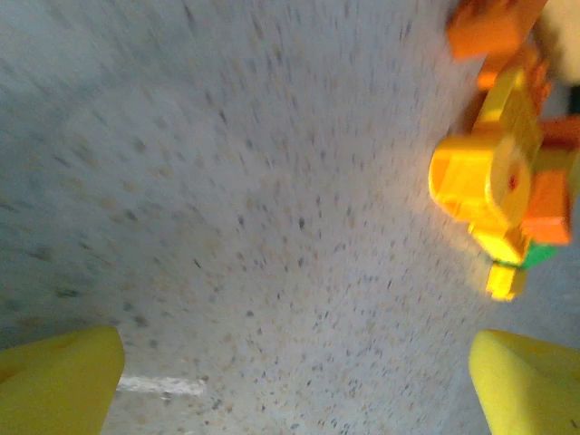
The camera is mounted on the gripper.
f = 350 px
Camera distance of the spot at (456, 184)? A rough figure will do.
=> Looks like 0.18 meters.
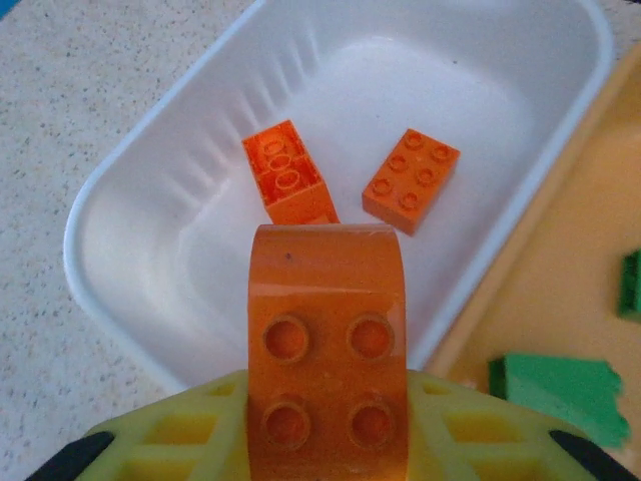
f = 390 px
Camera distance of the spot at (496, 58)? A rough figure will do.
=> Looks like 0.22 meters.
